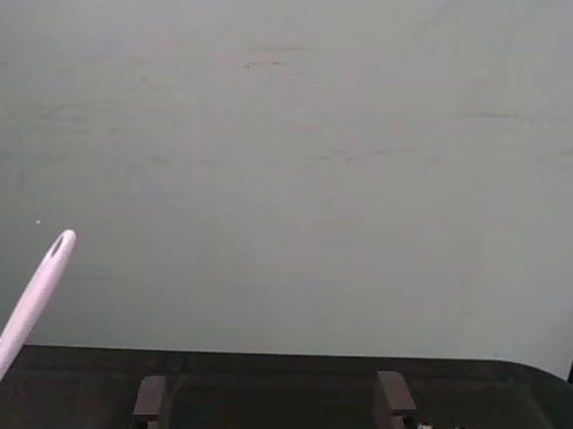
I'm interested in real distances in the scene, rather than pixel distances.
Give me the direct distance from the point at [530, 403] to the point at [406, 207].

36.6 centimeters

Looking at this photo, is the point at [406, 207] or the point at [530, 403] farther from where the picture was taken?

the point at [406, 207]

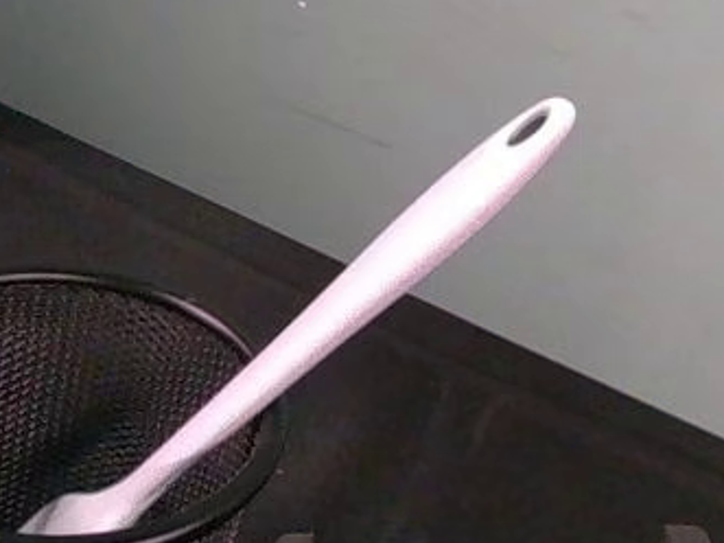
Give me the direct distance from the point at [136, 125] to the point at [9, 66].

15.1 centimeters

Looking at this photo, is the point at [136, 125] or the point at [5, 176] farther from where the picture was taken?

the point at [136, 125]

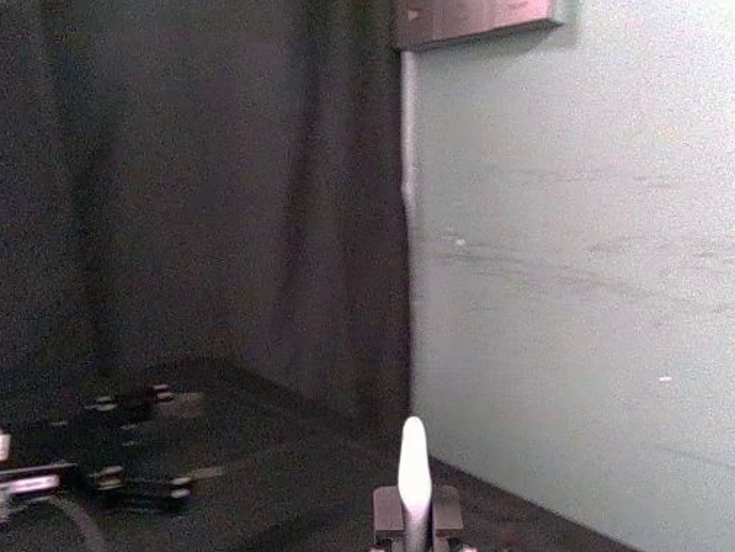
Give me the direct distance from the point at [398, 321] to the point at [498, 453].

26.5 centimeters

Looking at this photo, is the point at [498, 453] or the point at [130, 67] farther from where the picture was taken?

the point at [498, 453]

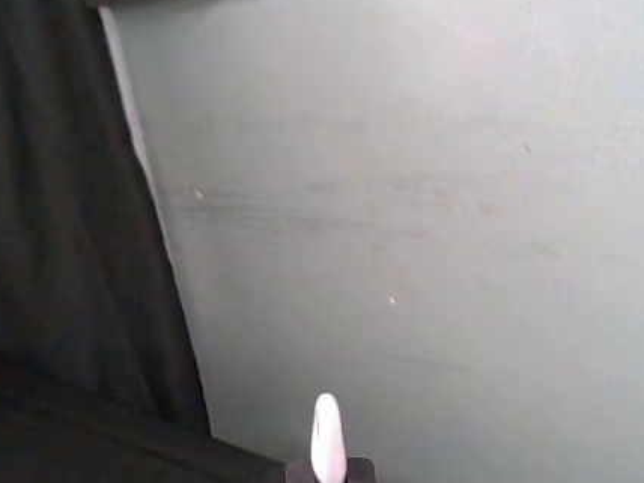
Give me the direct distance from the point at [316, 50] to the point at [485, 303].

37.7 centimeters

Looking at this photo, is the point at [324, 133] or the point at [178, 277] farther from where the picture was taken?

the point at [178, 277]

